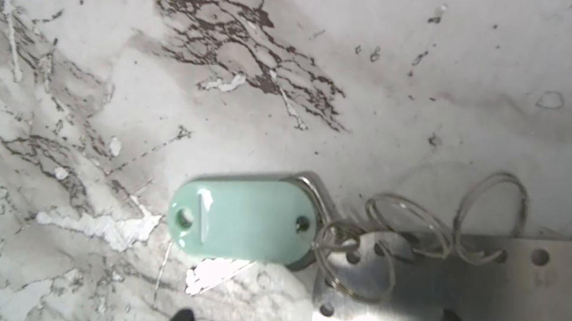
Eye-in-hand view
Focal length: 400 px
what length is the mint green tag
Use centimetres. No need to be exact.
about 5 cm
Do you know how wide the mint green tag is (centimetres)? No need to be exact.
about 2 cm
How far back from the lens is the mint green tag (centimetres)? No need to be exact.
about 12 cm
